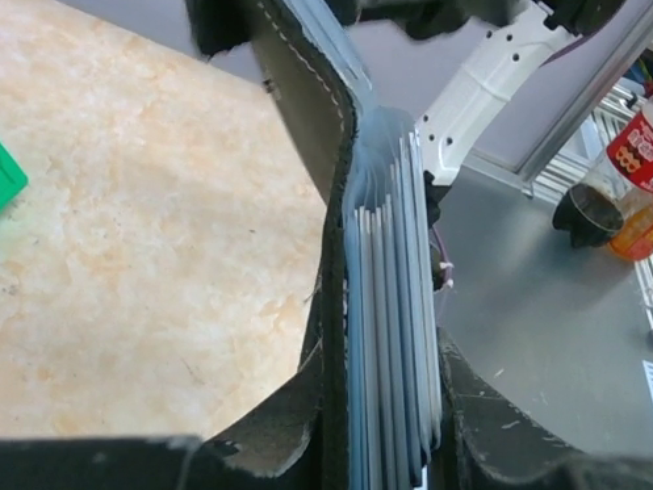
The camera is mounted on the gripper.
Operator: which is deeper the point at (523,200) or the point at (473,470)
1. the point at (473,470)
2. the point at (523,200)
Robot: 2.
Operator: Please identify which of the point at (556,167) and the point at (492,71) is nearest the camera.
1. the point at (556,167)
2. the point at (492,71)
Robot: 2.
Operator: Under 70 cm from the camera, the point at (134,410)?
1. No
2. Yes
Robot: 2.
Operator: Can you tell how far the point at (246,70) is from the camera?
1. 86.9 cm
2. 136.6 cm
Robot: 1.
Operator: Is distance camera to the point at (505,168) smaller than 60 cm?
1. No
2. Yes
Robot: 1.
